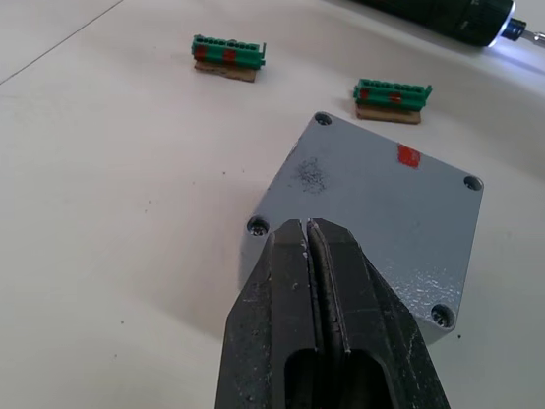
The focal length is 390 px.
Question: What depth would a depth sensor at the camera report for the lid at (372, 208) in inches? Return JSON.
Answer: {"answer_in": 5.6}

Question: Compute the depth of pixel (217, 69) in camera coordinates. [inches] Return JSON.
Answer: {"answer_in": 9.9}

Question: So how far away from us is the electric screwdriver at (411, 5) in this picture in inches? Return JSON.
Answer: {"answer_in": 11.6}

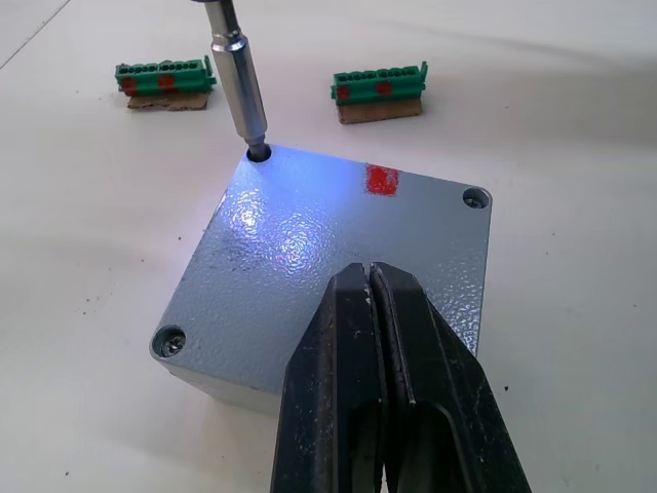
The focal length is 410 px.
Question: What depth would a depth sensor at the camera report for the lid at (329, 258) in inches? Return JSON.
Answer: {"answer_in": 4.1}

Question: Compute the depth of pixel (128, 252) in camera coordinates. [inches] Return JSON.
Answer: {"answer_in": 6.6}

Question: So how far away from us is pixel (520, 191) in this picture in inches? Return JSON.
Answer: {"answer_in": 7.2}

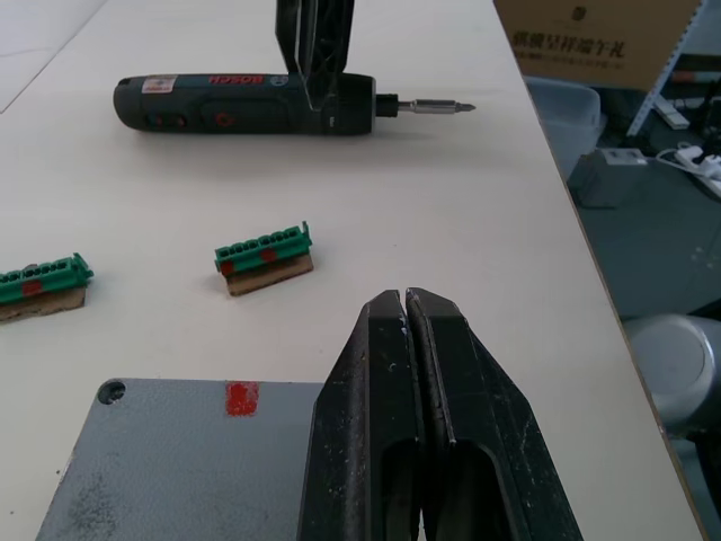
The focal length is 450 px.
Question: What depth would a depth sensor at the camera report for pixel (606, 334) in inches? Return JSON.
Answer: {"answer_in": 8.2}

Question: Compute the depth of the lid at (181, 462) in camera coordinates. [inches] Return JSON.
Answer: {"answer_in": 4.5}

Question: So how far away from us is pixel (619, 162) in this picture in inches? Return JSON.
Answer: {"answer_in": 46.4}

